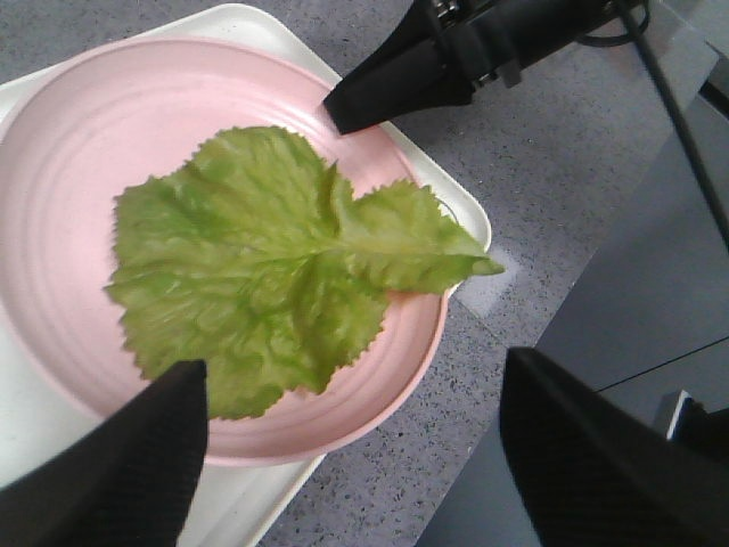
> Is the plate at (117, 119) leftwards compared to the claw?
yes
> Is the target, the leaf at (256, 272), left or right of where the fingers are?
left
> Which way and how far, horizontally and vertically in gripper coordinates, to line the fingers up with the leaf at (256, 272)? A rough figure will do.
left: 4 centimeters, then down: 3 centimeters
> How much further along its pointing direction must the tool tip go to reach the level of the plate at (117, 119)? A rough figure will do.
roughly 17 centimeters
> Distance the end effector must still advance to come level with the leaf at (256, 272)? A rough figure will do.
roughly 14 centimeters
